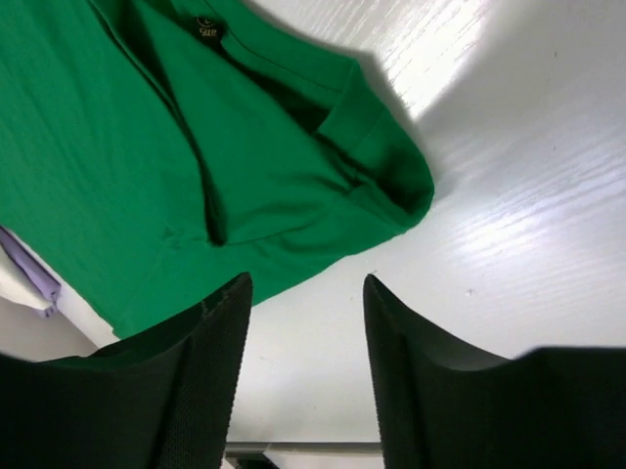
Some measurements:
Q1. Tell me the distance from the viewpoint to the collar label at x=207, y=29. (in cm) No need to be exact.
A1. Depth: 19 cm.

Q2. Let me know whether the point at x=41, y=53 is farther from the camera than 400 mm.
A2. No

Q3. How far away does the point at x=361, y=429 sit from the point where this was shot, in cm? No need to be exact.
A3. Maybe 36 cm.

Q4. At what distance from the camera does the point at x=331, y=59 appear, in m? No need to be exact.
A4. The camera is 0.17 m from the point at x=331, y=59.

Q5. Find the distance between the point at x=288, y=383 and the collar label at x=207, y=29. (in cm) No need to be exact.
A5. roughly 33 cm

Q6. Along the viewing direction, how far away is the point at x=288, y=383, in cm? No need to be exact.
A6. Roughly 39 cm from the viewpoint.

